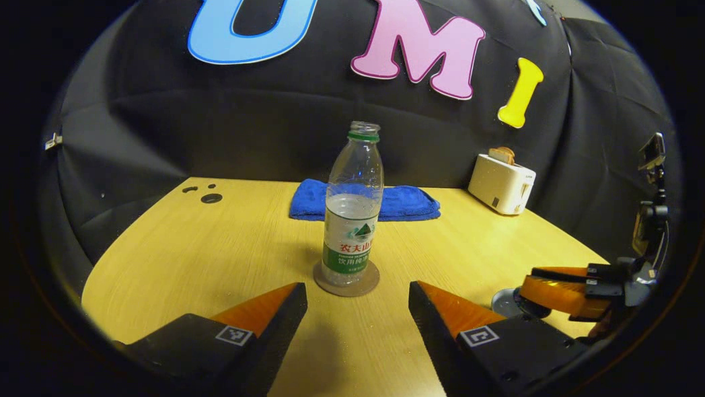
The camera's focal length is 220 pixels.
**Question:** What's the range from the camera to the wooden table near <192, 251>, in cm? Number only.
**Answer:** 28.6

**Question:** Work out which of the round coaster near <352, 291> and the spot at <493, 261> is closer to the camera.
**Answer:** round coaster near <352, 291>

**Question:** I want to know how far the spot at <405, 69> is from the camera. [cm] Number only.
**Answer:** 42.1

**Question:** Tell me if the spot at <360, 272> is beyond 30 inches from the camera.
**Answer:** No.

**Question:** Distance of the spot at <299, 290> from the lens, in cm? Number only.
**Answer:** 13.9

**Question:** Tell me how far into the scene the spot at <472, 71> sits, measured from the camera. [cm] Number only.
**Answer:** 44.1

